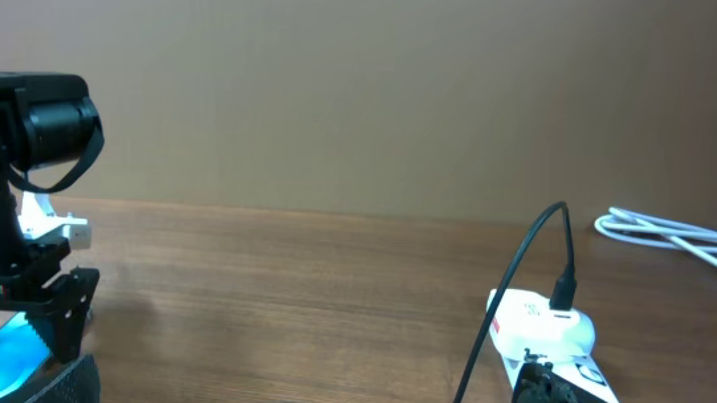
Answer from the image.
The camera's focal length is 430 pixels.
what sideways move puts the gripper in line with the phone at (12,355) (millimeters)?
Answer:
242mm to the left
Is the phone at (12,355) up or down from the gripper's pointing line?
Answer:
down
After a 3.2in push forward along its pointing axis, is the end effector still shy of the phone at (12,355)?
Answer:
yep
